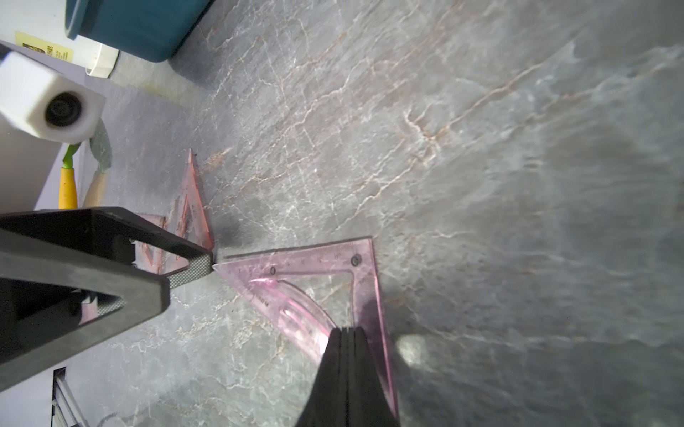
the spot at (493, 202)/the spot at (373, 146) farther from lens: the spot at (373, 146)
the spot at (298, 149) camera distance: 130 mm
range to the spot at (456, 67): 87 mm
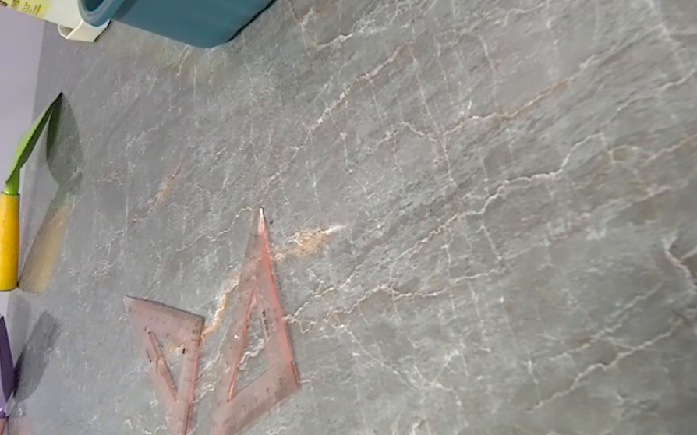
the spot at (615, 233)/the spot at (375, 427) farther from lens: the spot at (375, 427)
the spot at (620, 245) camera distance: 130 mm
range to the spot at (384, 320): 191 mm
